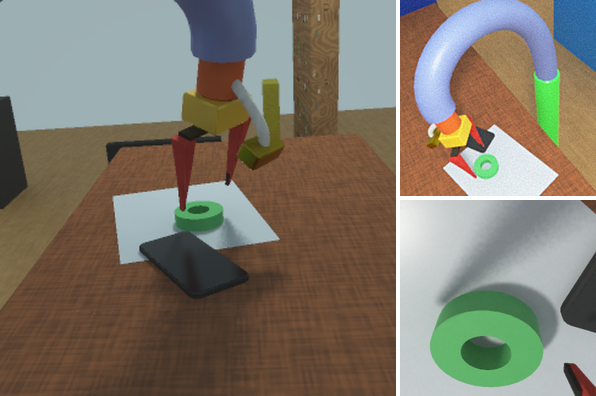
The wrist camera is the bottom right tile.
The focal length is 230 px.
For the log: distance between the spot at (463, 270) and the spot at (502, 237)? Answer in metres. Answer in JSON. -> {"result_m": 0.031}
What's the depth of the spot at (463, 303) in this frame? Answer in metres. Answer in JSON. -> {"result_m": 0.135}
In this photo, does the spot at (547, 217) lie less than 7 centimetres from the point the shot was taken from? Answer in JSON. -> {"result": false}
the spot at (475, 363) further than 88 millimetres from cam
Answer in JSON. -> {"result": true}
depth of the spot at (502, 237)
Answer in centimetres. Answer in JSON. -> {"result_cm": 12.0}
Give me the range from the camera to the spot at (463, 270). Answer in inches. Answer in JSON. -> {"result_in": 5.2}
